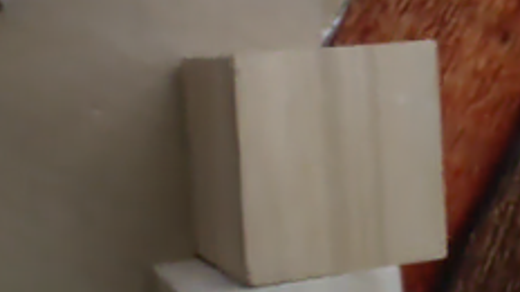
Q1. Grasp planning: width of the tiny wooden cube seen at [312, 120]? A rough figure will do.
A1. 0.07 m

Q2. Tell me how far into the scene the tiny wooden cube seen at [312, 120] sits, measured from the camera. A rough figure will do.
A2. 0.27 m

